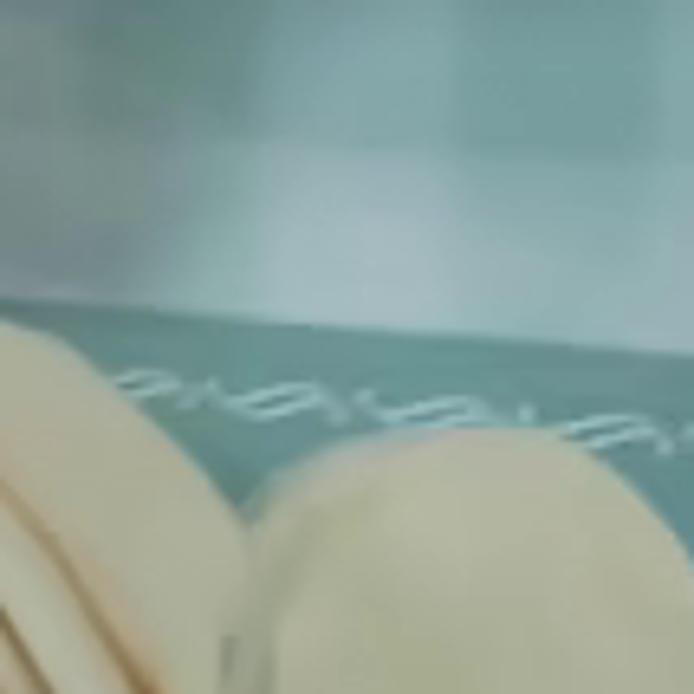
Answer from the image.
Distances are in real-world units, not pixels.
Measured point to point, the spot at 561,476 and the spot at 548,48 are 9.2 centimeters apart.
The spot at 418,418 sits 34.3 centimeters from the camera.
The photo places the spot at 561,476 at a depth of 34.0 centimeters.
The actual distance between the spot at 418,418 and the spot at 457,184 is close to 5.3 centimeters.
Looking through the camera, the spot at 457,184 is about 33.2 centimeters away.
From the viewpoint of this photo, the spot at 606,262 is 33.1 centimeters away.
